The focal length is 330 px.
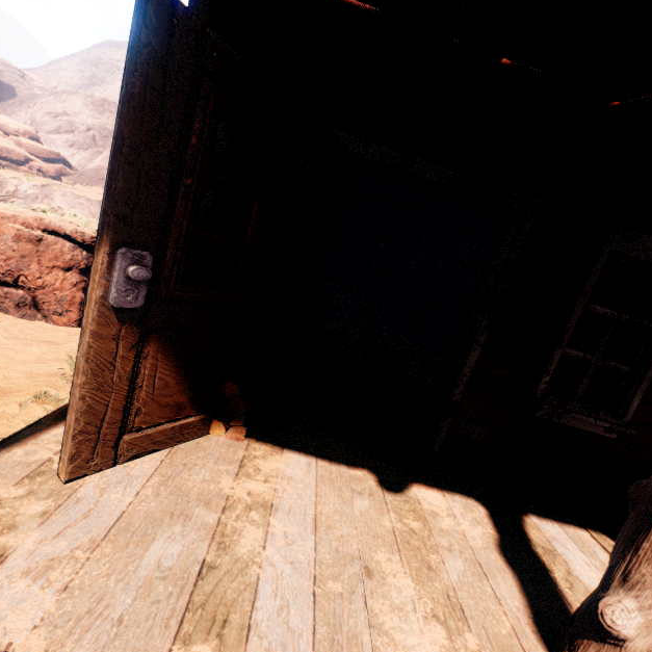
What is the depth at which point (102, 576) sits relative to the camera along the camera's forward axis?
1284 millimetres

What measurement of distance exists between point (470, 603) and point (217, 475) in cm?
149

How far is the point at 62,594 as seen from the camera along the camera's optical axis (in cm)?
119

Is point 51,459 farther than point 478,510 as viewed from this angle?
No

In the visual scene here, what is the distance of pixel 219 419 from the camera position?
2.35 metres

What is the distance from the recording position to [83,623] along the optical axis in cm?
113

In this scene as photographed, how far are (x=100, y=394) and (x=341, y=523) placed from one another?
4.85 feet

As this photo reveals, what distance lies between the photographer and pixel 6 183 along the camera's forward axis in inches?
933

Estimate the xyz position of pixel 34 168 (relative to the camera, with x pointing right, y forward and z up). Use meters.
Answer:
(-28.87, 32.95, 15.50)

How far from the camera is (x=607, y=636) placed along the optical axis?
132 cm

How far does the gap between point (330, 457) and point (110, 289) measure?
187cm

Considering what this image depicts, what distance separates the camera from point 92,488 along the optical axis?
1.65 meters

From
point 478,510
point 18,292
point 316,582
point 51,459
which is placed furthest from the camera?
point 18,292

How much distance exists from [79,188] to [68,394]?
3521cm

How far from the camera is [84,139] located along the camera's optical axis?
47.5 m

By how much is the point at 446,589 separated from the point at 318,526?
72 cm

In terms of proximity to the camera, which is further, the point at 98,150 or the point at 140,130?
the point at 98,150

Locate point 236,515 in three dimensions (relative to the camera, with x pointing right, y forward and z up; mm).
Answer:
(-472, 1748, -999)

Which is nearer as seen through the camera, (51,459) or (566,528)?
(51,459)

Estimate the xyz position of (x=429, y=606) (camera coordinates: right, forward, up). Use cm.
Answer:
(49, 158, -134)

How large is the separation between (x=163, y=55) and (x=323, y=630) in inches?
94.8

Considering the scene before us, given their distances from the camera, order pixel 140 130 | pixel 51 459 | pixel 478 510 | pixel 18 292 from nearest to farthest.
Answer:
1. pixel 140 130
2. pixel 51 459
3. pixel 478 510
4. pixel 18 292

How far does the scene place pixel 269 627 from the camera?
1299 mm
